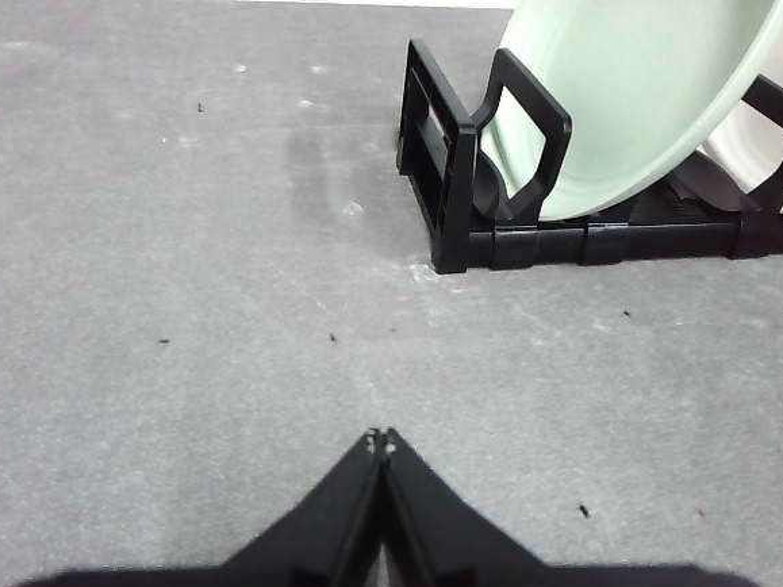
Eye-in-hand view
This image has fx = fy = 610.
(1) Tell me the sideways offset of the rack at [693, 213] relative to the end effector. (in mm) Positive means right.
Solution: +184
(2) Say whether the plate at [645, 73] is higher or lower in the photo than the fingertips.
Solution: higher
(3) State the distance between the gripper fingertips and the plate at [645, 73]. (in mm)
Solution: 266
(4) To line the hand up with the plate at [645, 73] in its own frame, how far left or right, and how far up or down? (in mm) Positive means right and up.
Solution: (+132, +81)
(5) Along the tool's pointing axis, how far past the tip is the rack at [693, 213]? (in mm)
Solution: 248
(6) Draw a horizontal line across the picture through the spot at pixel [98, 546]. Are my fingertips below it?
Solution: no
